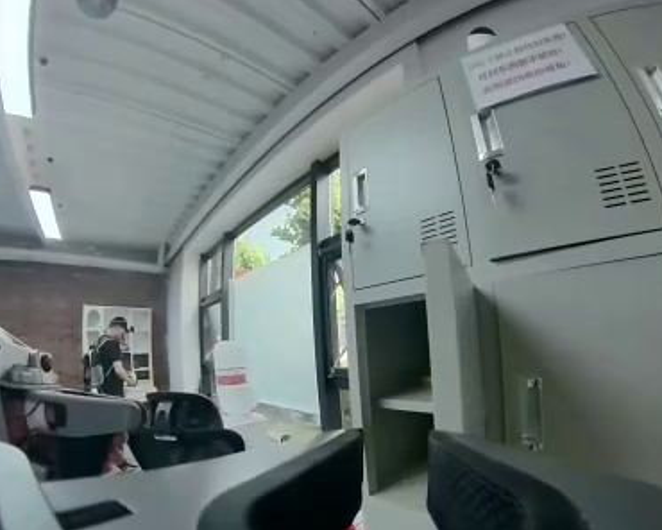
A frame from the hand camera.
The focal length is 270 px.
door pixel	(x=449, y=353)
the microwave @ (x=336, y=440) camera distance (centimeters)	Not in frame.
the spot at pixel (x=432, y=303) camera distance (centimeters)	17.3
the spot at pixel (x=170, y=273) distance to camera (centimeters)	415.8
